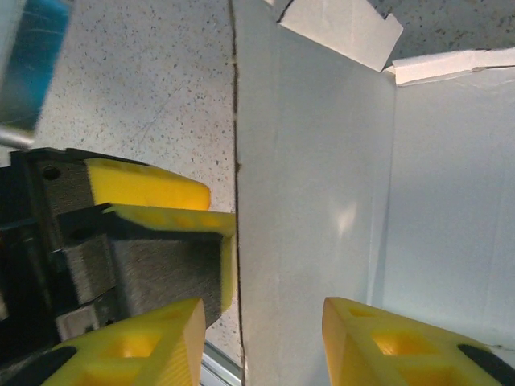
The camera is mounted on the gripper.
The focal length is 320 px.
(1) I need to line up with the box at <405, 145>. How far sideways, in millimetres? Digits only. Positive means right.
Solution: 102
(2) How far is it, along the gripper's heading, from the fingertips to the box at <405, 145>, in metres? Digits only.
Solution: 0.149
